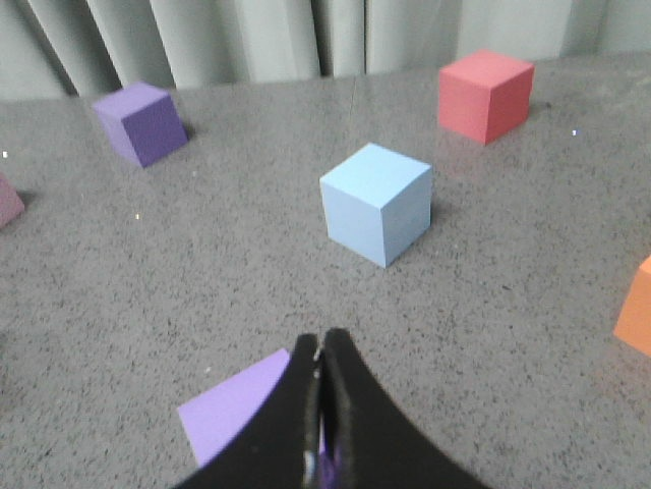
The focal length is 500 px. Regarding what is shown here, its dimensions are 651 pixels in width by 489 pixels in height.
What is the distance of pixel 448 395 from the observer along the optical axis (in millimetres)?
301

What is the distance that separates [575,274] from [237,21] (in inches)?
19.21

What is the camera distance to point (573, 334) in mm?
320

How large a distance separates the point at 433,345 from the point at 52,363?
265 millimetres

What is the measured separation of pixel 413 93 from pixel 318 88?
0.385 feet

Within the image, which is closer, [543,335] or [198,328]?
[543,335]

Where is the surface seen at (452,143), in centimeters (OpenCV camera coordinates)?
(12.7, -8.7, 49.1)

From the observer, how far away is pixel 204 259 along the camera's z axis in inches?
16.32

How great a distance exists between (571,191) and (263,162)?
0.929 feet

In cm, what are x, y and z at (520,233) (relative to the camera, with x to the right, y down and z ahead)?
(15.4, 0.1, 39.0)

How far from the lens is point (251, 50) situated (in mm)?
645

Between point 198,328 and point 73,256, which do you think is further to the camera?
point 73,256

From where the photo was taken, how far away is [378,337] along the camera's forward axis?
33.7cm

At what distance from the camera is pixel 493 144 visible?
0.480 meters

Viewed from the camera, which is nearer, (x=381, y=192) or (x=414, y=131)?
(x=381, y=192)

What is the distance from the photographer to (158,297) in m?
0.390

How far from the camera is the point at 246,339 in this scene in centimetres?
35.0

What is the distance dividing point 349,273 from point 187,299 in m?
0.126

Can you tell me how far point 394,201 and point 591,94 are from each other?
30.8 centimetres

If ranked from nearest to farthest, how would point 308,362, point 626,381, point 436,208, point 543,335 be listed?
point 308,362
point 626,381
point 543,335
point 436,208

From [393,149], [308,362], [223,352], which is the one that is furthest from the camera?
[393,149]

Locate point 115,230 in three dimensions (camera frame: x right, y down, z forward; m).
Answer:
(-0.188, -0.002, 0.457)

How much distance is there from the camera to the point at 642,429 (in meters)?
0.272
